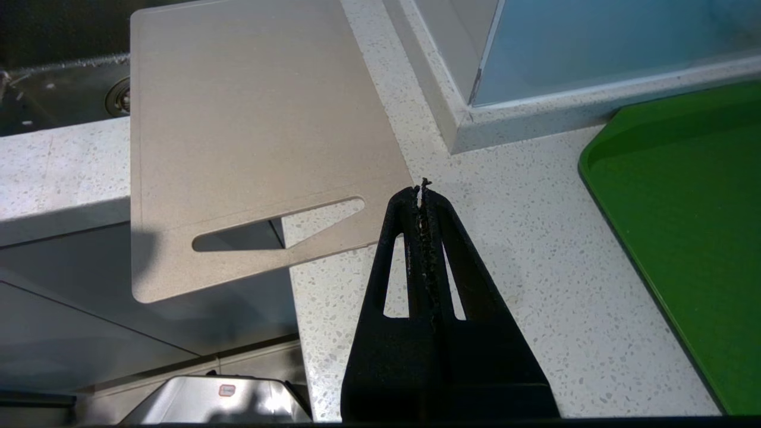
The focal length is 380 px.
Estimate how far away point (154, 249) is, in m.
0.32
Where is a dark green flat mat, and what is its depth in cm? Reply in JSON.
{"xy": [689, 238], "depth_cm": 33.6}
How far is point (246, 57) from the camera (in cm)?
43.0
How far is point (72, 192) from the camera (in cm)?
34.4
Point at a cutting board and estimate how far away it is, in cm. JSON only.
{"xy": [255, 125], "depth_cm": 38.3}
